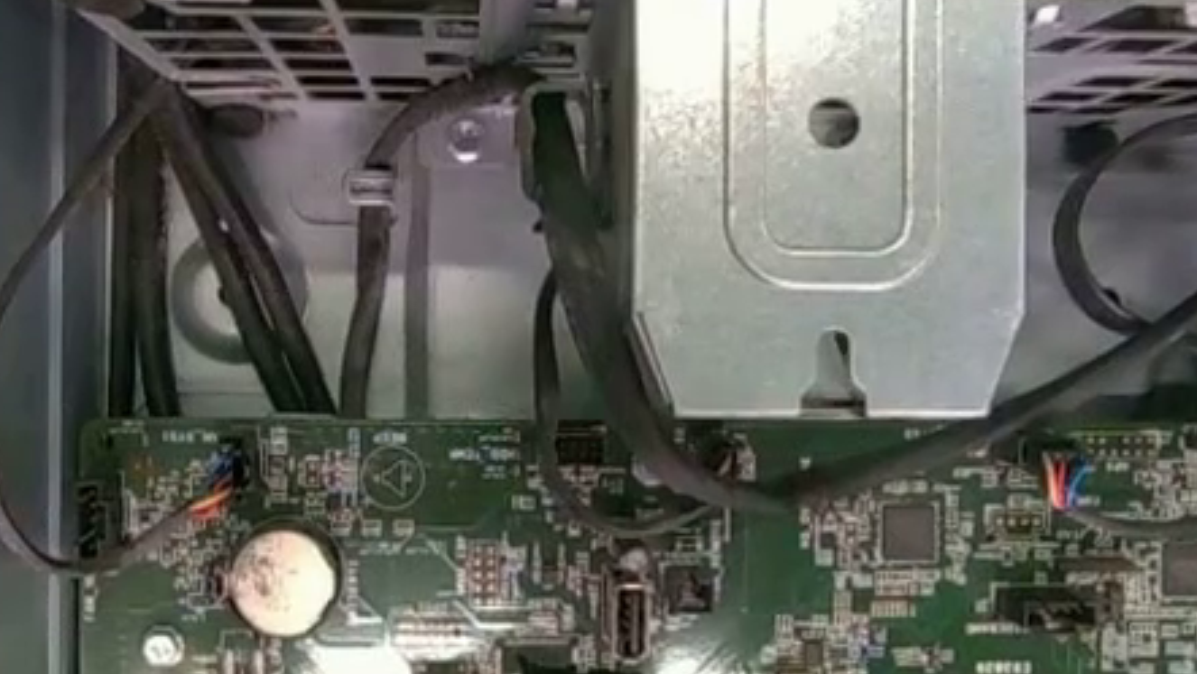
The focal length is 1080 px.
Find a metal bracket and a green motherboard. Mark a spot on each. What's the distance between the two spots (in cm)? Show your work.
Metal bracket: at (827, 98), depth ≈ 13.1 cm
Green motherboard: at (965, 653), depth ≈ 21.6 cm
Offset across the image ≈ 10.9 cm
Depth offset = 21.6 - 13.1 = 8.5 cm
Distance = sqrt(offset across the image^2 + depth offset^2) = sqrt(10.9^2 + 8.5^2) = 13.8 cm
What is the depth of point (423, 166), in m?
0.22
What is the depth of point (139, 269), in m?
0.22
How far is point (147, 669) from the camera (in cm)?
20.8
